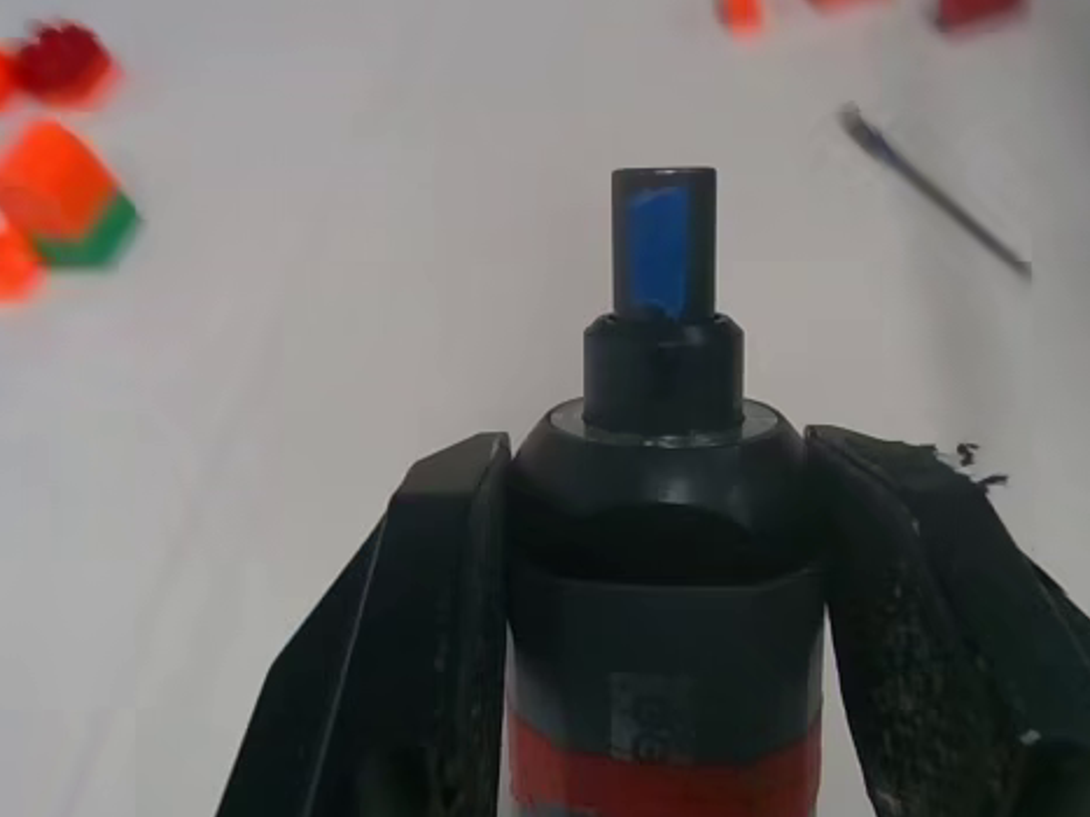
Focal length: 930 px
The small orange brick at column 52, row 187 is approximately 1.7 inches in width.
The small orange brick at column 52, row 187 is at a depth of 13.9 inches.
